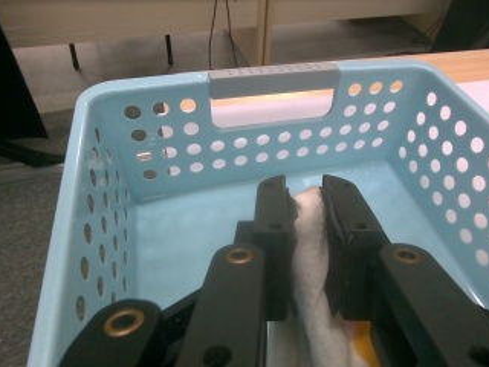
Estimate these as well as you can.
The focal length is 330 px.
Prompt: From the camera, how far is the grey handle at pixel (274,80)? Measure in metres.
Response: 0.195

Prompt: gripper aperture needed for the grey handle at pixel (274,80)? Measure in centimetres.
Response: 1.6

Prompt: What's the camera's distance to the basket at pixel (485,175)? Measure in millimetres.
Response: 182

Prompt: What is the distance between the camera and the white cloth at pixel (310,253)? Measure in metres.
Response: 0.085

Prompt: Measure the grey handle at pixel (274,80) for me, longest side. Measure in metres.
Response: 0.077

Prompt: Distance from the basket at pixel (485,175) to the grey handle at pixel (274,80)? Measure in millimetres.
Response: 130

